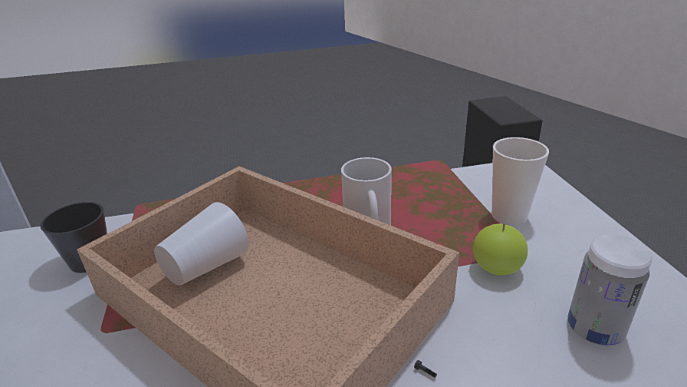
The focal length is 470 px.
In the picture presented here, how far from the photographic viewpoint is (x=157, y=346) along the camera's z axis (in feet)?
1.753

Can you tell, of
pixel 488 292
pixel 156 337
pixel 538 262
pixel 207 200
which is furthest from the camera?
pixel 207 200

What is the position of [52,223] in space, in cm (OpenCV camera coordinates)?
(-40.1, 4.1, 64.7)

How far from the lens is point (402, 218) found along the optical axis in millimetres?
732

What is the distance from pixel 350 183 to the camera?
650 mm

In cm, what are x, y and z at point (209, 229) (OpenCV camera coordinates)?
(-17.1, 4.6, 59.8)

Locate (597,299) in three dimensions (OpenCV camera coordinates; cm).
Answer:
(26.0, 10.8, 48.0)

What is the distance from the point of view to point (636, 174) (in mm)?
2464

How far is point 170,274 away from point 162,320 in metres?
0.122

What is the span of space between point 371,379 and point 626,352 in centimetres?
28.2

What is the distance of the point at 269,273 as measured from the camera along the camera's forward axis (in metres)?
0.629

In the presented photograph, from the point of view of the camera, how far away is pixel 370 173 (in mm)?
709

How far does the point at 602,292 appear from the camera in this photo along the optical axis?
0.473m

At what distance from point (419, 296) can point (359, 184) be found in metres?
0.207

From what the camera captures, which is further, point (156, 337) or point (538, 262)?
point (538, 262)

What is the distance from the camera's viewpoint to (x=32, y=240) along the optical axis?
28.51 inches

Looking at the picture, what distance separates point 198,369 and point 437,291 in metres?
0.265

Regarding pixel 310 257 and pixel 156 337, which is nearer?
pixel 156 337

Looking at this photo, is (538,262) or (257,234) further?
(257,234)

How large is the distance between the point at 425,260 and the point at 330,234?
0.494 ft

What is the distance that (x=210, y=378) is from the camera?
46.7 centimetres

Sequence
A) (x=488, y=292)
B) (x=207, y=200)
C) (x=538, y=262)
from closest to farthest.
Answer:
(x=488, y=292) < (x=538, y=262) < (x=207, y=200)

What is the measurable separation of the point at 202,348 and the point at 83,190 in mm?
2495
